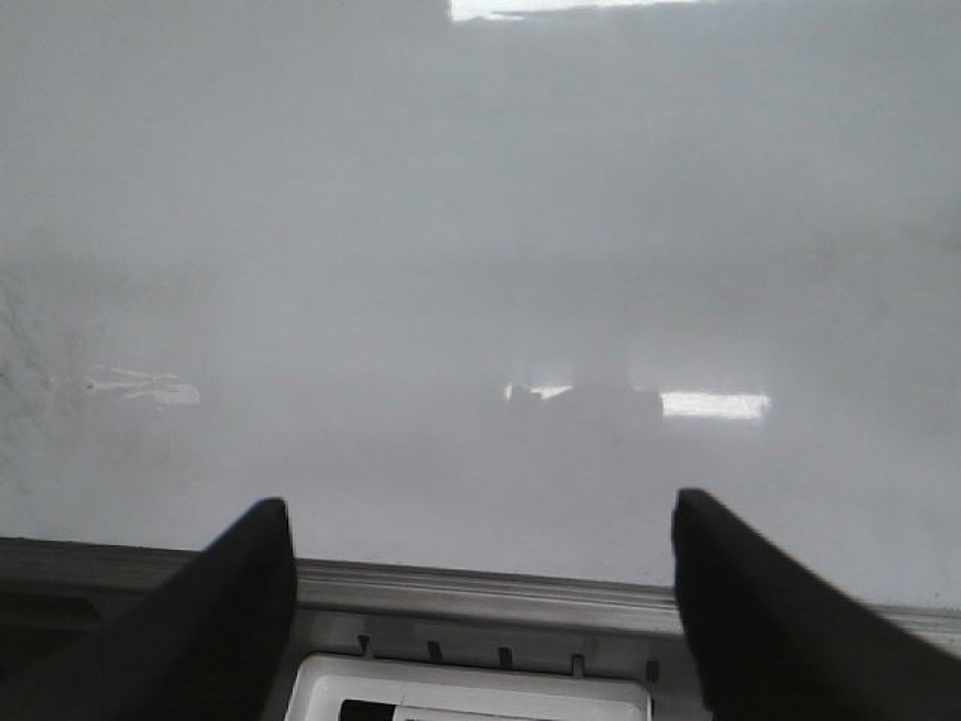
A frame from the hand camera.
Question: After a 10 centimetres push forward along its pointing axis, is the end effector still shy of the tray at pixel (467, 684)?
A: Yes B: No
Answer: A

Question: How far sideways must you move the gripper to be aligned with the tray? Measure in centimetres.
Answer: Left: 0.8 centimetres

Question: In the wrist camera's image, what's the vertical gap between the tray and the gripper's pointing direction?
A: up: 25.2 centimetres B: down: 25.2 centimetres
Answer: B

